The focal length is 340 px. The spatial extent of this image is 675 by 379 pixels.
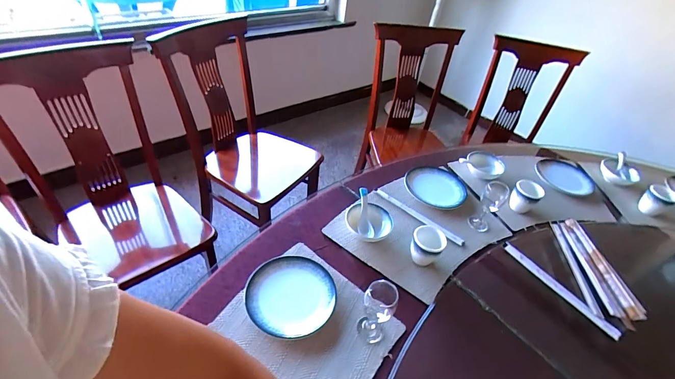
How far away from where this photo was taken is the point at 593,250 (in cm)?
84.5

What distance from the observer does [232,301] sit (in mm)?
673

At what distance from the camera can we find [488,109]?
201.3cm

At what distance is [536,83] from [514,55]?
204 millimetres

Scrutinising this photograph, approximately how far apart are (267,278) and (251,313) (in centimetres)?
7.6

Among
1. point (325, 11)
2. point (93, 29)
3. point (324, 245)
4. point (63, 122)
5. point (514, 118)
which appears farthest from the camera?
point (325, 11)

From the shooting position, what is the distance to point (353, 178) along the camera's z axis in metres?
1.00

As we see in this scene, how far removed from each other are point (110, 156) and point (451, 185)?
116.0 cm

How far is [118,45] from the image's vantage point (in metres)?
1.17

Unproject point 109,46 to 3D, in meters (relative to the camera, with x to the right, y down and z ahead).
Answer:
(-0.773, -0.485, 1.159)

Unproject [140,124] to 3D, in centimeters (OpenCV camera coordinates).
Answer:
(-73.7, -24.6, 128.3)

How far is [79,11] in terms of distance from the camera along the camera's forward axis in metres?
2.01

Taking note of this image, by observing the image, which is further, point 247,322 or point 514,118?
point 514,118

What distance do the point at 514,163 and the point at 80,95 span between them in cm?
143.4

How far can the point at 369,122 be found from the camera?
1963 mm

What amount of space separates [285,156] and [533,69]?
1417 millimetres

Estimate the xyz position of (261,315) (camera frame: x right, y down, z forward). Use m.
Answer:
(-0.145, 0.241, 0.653)

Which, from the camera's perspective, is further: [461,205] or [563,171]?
[563,171]

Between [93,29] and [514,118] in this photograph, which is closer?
[93,29]

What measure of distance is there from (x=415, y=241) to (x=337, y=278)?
0.625ft

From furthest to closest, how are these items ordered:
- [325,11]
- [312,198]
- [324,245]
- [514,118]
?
[325,11], [514,118], [312,198], [324,245]

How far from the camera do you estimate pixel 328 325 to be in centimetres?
66.1

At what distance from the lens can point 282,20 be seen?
7.569 feet
